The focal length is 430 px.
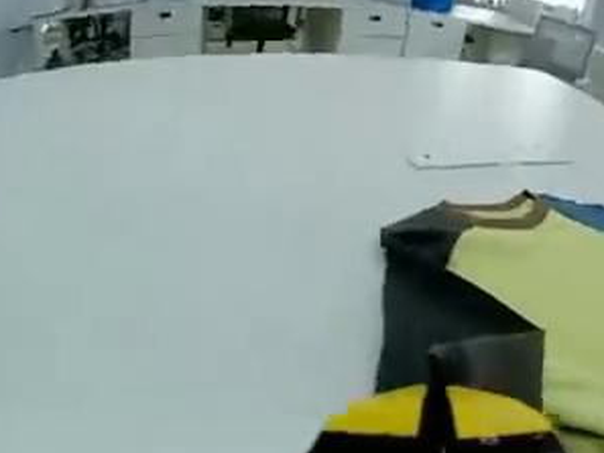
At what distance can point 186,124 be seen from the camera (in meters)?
0.615

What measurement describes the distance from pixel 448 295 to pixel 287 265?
0.451ft

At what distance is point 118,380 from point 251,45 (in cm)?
344.4

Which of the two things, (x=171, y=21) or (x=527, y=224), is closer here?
(x=527, y=224)

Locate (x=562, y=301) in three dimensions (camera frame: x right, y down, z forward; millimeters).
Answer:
(220, 69, 316)

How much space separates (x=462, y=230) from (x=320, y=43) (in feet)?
8.331

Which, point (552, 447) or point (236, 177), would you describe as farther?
point (236, 177)

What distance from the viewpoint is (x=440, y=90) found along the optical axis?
0.826 m

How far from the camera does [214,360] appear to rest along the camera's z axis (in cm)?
28.4

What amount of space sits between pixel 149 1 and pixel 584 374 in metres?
2.416

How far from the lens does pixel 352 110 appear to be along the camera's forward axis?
0.686 metres

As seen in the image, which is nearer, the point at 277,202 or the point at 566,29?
the point at 277,202

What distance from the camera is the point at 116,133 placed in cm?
58.8

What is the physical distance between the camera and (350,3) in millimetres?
2355

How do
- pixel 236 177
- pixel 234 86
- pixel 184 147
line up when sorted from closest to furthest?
pixel 236 177, pixel 184 147, pixel 234 86

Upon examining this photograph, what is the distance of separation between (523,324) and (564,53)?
9.167ft

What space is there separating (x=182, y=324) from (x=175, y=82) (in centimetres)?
61.2

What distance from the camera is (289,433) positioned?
239 mm

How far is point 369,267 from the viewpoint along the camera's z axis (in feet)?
1.205

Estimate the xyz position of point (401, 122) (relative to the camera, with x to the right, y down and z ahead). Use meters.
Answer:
(0.155, -0.166, 0.656)

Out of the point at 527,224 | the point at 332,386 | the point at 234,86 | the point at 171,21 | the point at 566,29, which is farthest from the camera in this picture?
the point at 566,29

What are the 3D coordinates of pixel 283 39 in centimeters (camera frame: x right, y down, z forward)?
(-21.0, -144.8, 316.5)

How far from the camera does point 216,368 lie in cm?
27.9
